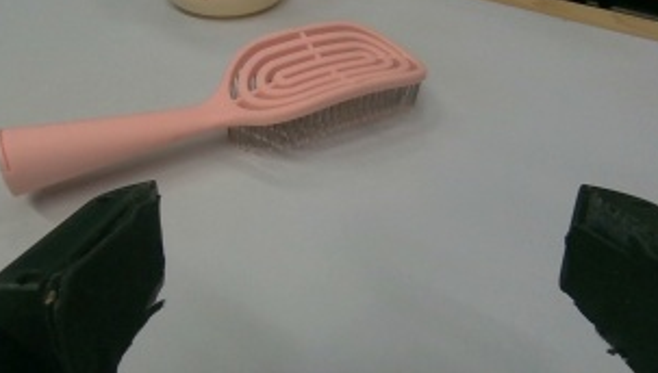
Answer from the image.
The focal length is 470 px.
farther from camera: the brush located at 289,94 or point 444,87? Point 444,87
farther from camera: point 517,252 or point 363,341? Point 517,252
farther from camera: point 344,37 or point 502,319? Point 344,37
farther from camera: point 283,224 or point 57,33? Point 57,33
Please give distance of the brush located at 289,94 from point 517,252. 13.0cm
